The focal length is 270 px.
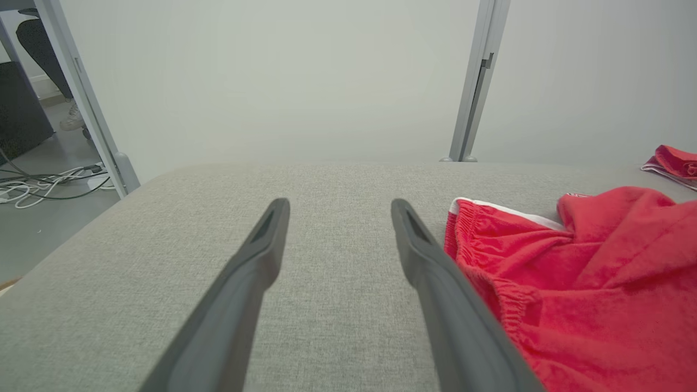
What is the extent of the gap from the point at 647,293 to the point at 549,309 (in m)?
0.07

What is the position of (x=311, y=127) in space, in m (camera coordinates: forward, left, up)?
(0.731, 0.099, 0.169)

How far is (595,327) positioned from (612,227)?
0.08 m

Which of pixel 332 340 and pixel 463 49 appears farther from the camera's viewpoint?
pixel 463 49

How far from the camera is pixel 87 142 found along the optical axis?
1.51 m

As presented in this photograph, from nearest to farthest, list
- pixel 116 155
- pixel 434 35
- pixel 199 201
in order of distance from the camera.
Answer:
1. pixel 199 201
2. pixel 434 35
3. pixel 116 155

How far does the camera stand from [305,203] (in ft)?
1.08

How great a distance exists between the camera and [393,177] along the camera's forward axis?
38.7 centimetres

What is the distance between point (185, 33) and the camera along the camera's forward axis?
0.63 m

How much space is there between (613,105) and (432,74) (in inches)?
18.77

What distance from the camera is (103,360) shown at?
6.83 inches

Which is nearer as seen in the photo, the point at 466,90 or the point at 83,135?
the point at 466,90

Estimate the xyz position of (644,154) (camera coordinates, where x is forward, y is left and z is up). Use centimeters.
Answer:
(70.8, -82.4, 9.7)

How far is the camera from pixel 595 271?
187 millimetres

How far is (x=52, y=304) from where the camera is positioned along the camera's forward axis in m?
0.21

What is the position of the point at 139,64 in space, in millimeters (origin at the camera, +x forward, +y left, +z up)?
(676, 541, 324)

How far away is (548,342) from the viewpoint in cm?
15.4

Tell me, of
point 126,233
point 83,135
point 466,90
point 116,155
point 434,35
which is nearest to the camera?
point 126,233

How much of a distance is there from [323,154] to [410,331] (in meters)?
0.62

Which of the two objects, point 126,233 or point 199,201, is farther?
point 199,201

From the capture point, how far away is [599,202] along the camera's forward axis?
0.22 meters

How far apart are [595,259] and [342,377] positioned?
0.647 feet

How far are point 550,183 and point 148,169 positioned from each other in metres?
1.04
